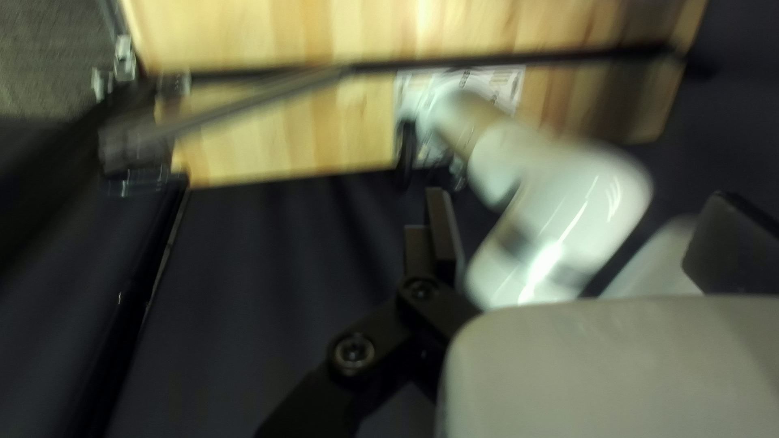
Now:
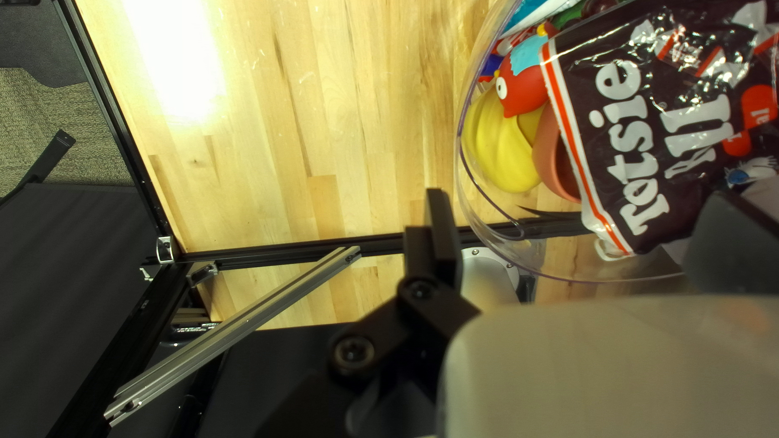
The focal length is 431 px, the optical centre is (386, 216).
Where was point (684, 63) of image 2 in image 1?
out of view
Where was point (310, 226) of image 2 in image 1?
[297, 44]
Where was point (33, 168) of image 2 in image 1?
out of view
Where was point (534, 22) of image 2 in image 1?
out of view
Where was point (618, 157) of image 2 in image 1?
out of view
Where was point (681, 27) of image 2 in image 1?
out of view
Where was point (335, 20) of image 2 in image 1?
out of view
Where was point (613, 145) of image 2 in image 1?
out of view
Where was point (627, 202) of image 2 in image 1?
out of view
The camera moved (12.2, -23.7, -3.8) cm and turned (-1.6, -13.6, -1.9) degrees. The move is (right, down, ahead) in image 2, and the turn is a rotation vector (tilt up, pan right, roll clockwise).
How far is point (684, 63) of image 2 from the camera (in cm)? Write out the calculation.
Same point in image 1: out of view, so can't triangulate
Depth ≈ 22.3 cm
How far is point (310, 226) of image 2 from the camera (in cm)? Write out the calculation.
Same point in image 1: (297, 44)
Lens distortion: small
Corrected for the turn = (297, 44) rotated by (1.6, 13.6, 1.9) degrees = (406, 32)
Shift in y = 32 - 226 = -194 px
Pixels from centre = 32 - 216 = -184 px
Depth = (focal length · move down - pixels from centre · move ahead) / shift = (431 · (-23.7) - (-184) · (-3.8)) / (-194) = (-10214.7 - 699.2) / (-194) = -10913.9 / (-194) = 56.3 cm
